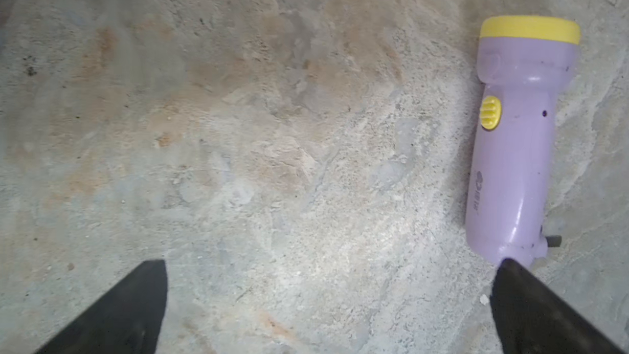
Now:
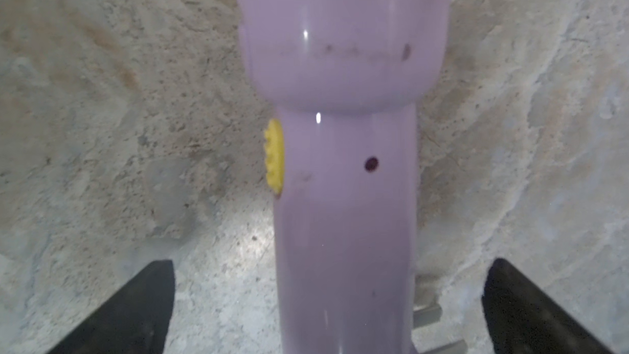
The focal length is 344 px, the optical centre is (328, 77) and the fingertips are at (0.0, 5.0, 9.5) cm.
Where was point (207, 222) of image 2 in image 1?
[421, 156]
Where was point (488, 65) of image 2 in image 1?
[572, 94]
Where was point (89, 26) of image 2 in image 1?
[385, 46]
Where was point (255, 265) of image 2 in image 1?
[441, 185]
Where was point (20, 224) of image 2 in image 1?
[326, 141]
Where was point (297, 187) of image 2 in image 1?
[511, 121]
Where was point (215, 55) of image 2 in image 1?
[441, 68]
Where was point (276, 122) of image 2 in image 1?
[496, 95]
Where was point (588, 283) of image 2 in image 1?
[623, 228]
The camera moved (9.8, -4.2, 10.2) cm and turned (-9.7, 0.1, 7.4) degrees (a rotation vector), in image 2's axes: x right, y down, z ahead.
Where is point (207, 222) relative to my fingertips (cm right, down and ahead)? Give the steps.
In image 1: (421, 156)
Lens distortion: small
With the camera's turn undone = (421, 156) rotated by (9.7, -0.1, -7.4) degrees = (424, 84)
Parallax in x = 424 - 207 = 217 px
Pixels from centre = 424 - 328 = 96 px
Depth = (focal length · move right - pixels from centre · move ahead) / parallax = (344 · 9.8 - 96 · 10.2) / 217 = (3371.2 - 979.2) / 217 = 2392 / 217 = 11.0 cm
Right of the camera ≈ -3.9 cm
Down from the camera ≈ 4.3 cm
From the fingertips = (right, down, depth) - fingertips = (-3.9, 4.3, 11.0) - (0.0, 5.0, 9.5) = (-3.9, -0.7, 1.5) cm
If I closed now, would that point be between the fingertips? no
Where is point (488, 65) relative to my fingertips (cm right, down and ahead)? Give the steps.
In image 1: (572, 94)
Lens distortion: small
With the camera's turn undone = (572, 94) rotated by (9.7, -0.1, -7.4) degrees = (571, 4)
Parallax in x = 571 - 488 = 83 px
Pixels from centre = 571 - 328 = 243 px
Depth = (focal length · move right - pixels from centre · move ahead) / parallax = (344 · 9.8 - 243 · 10.2) / 83 = (3371.2 - 2478.6) / 83 = 892.6 / 83 = 10.8 cm
Right of the camera = (x - centre x) · depth / focal length = (488 - 328) · 10.8 / 344 = 5.0 cm
Down from the camera = (y - centre y) · depth / focal length = (65 - 77) · 10.8 / 344 = -0.4 cm
From the fingertips = (right, down, depth) - fingertips = (5.0, -0.4, 10.8) - (0.0, 5.0, 9.5) = (5.0, -5.4, 1.3) cm
If I closed now, would that point be between the fingertips? no
